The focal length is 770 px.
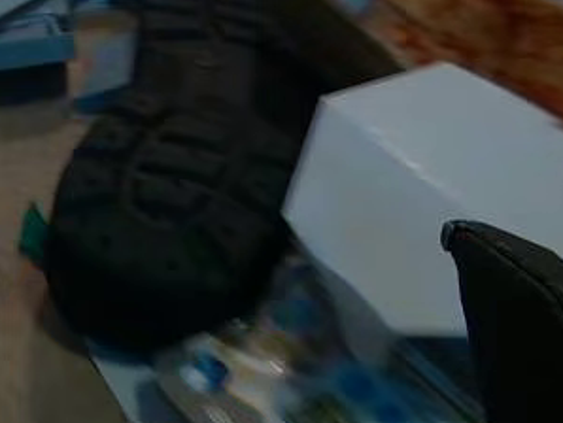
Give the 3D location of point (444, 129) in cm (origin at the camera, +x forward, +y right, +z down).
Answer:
(20.7, 4.2, -2.2)

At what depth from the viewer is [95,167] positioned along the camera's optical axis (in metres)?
0.231

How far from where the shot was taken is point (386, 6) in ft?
0.986

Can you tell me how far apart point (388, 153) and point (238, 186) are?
0.054 m

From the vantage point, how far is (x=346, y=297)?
0.182 metres

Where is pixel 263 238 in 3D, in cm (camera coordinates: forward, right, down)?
(22.2, -0.6, 0.8)

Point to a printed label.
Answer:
(325, 422)

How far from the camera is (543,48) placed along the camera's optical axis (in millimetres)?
275

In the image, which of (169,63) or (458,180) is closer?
(458,180)

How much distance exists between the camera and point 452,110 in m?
0.214

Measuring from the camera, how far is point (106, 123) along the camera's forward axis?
24.9cm

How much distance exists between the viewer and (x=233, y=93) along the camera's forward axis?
0.276m

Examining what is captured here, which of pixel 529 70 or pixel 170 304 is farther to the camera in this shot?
pixel 529 70

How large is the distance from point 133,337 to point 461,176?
9.7cm

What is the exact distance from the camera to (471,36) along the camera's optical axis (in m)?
0.292

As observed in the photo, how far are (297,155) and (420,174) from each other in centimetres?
6.7

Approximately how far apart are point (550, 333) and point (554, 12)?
0.218 meters

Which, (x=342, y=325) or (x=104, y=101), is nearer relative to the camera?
(x=342, y=325)
